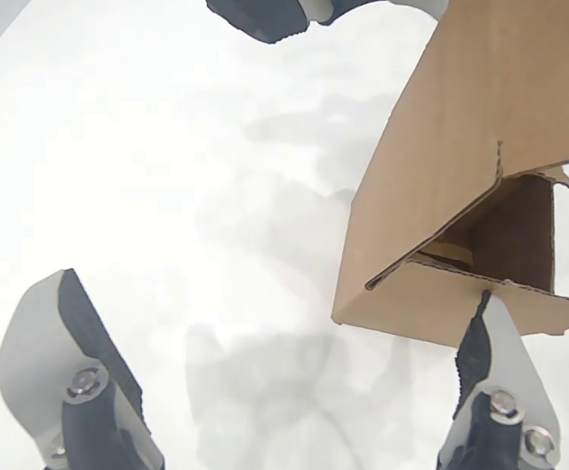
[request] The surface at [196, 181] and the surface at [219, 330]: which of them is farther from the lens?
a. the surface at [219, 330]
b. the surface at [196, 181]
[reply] b. the surface at [196, 181]
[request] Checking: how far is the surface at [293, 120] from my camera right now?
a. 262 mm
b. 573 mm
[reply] a. 262 mm
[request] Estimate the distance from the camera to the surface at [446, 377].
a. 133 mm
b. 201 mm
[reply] b. 201 mm
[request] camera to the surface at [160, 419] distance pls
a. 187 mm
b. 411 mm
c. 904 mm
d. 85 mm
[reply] a. 187 mm
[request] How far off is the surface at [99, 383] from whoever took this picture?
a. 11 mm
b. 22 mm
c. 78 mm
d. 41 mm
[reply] c. 78 mm
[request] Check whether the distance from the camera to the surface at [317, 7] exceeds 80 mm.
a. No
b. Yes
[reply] b. Yes
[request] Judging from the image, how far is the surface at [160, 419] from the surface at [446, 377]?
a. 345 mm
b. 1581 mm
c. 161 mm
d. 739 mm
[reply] c. 161 mm
